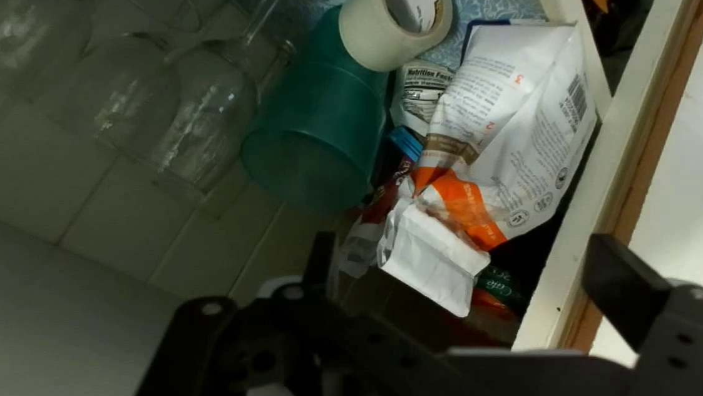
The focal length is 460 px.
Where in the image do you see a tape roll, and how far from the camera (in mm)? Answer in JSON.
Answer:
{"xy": [369, 31], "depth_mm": 285}

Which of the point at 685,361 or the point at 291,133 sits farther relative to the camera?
the point at 291,133

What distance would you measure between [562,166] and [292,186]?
0.586 ft

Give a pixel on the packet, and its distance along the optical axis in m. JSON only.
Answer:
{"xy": [501, 118], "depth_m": 0.265}

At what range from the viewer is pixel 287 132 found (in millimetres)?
271

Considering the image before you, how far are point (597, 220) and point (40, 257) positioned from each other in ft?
1.277

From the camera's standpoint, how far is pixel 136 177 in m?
0.416

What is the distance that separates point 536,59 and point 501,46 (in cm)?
2.2

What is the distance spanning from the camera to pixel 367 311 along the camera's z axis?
0.636m

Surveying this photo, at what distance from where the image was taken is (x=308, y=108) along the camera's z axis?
0.277 metres

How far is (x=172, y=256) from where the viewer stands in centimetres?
44.8

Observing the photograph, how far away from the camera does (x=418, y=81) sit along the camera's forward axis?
1.186 feet

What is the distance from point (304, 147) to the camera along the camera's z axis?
28.0 cm

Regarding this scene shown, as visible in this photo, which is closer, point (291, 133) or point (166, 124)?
point (291, 133)

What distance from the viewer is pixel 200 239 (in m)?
0.463

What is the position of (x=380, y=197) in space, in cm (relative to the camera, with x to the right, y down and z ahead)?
(2.4, 0.0, 37.1)

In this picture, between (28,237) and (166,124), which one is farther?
(28,237)

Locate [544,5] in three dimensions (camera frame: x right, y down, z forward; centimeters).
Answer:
(11.4, -11.3, 26.7)

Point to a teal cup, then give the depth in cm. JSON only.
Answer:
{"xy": [319, 131], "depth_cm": 26.9}

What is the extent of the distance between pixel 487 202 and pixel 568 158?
7.2 cm
